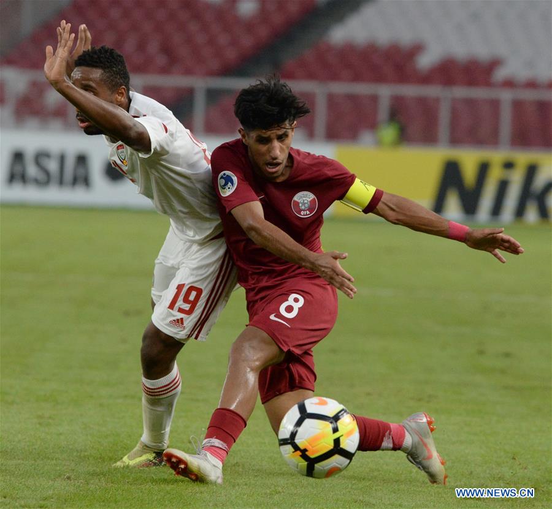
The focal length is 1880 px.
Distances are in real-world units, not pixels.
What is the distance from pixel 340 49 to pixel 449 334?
3528cm

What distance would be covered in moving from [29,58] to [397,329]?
117ft

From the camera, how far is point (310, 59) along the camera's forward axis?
5309 cm

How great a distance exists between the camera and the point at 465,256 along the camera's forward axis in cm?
3050

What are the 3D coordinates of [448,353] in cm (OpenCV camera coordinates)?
(156, 89, 1697)

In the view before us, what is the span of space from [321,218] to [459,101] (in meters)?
34.7

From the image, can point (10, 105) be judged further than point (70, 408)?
Yes

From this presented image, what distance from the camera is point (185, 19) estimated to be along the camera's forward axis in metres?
54.7

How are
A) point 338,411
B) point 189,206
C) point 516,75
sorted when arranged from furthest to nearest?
point 516,75 > point 189,206 > point 338,411

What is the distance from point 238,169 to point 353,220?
31.0 m

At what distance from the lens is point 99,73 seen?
9586mm

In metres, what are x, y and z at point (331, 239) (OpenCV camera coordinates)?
(0.94, -0.25, 32.03)

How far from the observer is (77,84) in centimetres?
961

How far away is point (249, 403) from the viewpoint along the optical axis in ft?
28.9

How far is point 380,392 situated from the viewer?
1396 centimetres

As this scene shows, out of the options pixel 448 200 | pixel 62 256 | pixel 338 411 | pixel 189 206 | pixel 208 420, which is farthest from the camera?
pixel 448 200

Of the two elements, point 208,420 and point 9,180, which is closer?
point 208,420

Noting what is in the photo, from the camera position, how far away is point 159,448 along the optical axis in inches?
413

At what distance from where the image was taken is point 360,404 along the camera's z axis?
1317 cm

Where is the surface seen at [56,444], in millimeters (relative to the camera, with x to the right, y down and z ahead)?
(-1235, 1071, 10602)

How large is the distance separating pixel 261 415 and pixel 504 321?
311 inches

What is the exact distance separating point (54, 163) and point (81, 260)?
15.2m
